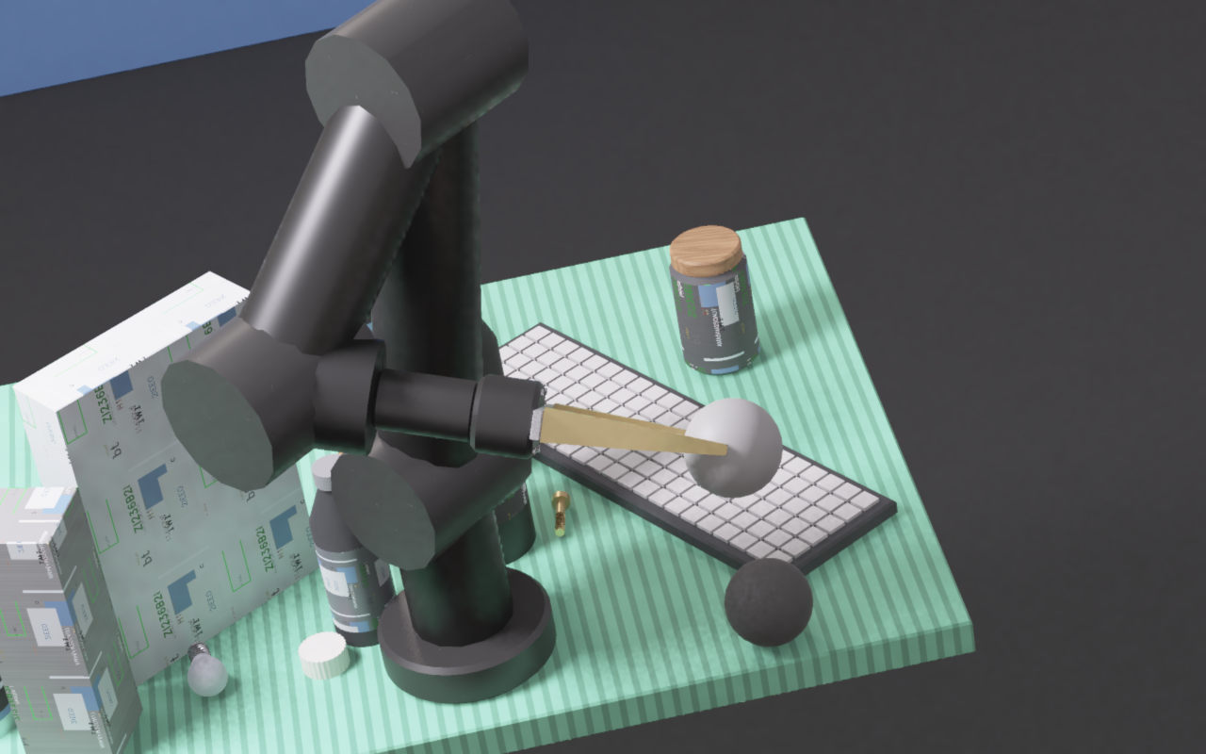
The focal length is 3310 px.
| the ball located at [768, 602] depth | 2.45 m |
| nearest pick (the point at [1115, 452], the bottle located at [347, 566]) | the bottle located at [347, 566] |
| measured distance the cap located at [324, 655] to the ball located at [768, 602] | 0.35 m |
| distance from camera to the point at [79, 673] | 2.43 m |
